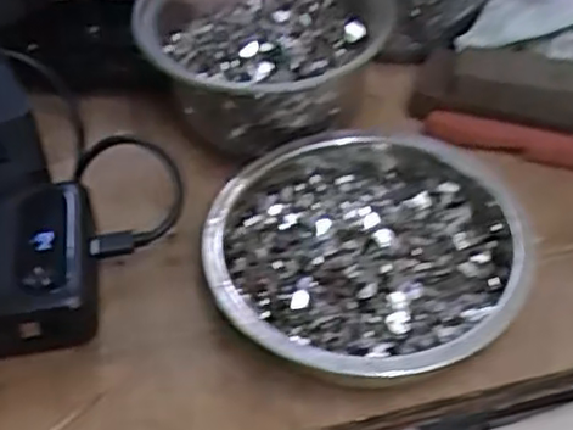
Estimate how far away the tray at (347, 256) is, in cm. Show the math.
Edge pixels: (200, 256), (534, 256)
Actual size ≈ 13.3 cm
Size in pixels = 534 − 200 = 334 px
Focal length ≈ 820 px
Distance from the camera = focal length × actual size ÷ size in pixels = 820 × 13.3 ÷ 334 = 32.7 cm
